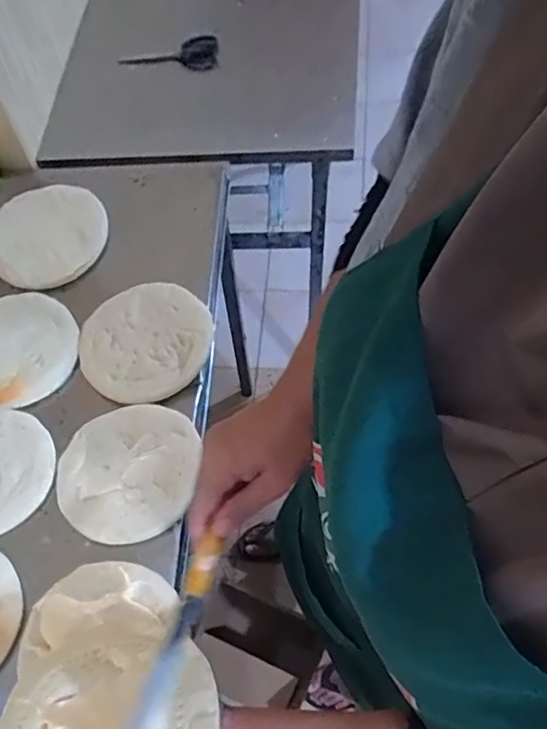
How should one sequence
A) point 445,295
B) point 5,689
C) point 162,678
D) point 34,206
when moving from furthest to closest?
point 34,206, point 5,689, point 162,678, point 445,295

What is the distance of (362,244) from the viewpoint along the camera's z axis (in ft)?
1.145

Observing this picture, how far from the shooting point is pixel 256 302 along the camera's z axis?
1846mm

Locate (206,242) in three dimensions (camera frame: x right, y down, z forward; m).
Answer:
(-0.121, -0.190, 0.995)

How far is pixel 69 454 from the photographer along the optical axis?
2.350ft

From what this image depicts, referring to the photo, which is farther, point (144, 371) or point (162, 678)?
point (144, 371)

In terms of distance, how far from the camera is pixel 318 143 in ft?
6.527

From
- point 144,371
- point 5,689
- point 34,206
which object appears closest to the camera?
point 5,689

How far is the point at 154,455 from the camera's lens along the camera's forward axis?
0.704 meters

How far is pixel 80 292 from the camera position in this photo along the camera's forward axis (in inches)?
35.55

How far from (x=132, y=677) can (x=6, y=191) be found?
904 mm

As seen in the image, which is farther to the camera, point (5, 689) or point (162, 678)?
point (5, 689)

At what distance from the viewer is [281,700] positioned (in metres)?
0.997

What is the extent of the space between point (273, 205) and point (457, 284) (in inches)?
42.35

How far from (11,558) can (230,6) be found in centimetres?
132.5

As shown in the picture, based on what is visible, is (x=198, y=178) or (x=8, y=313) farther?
(x=198, y=178)

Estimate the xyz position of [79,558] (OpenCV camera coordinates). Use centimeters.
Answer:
(-24.5, 24.5, 63.1)

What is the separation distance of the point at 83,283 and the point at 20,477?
1.152ft

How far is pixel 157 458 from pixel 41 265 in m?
0.409

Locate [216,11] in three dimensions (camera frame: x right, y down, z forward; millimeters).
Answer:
(-142, -742, 1411)

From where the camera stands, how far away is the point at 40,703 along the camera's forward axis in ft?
1.273

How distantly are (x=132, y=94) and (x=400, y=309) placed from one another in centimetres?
125.6

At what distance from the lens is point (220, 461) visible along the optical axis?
415mm
